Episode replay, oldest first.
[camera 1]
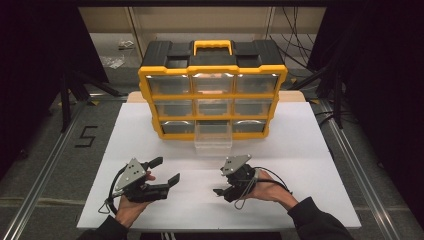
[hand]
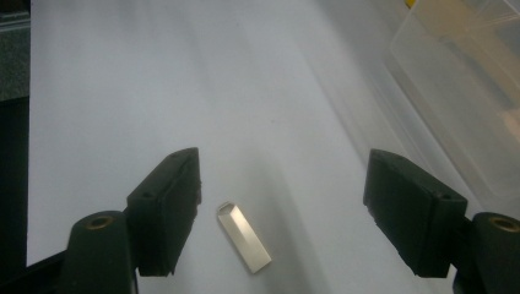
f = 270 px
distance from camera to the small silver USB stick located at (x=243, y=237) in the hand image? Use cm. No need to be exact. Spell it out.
Fourteen centimetres
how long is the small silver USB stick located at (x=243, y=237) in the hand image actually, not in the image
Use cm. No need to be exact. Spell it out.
Four centimetres
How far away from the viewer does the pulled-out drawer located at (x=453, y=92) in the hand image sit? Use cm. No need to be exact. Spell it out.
Twenty centimetres
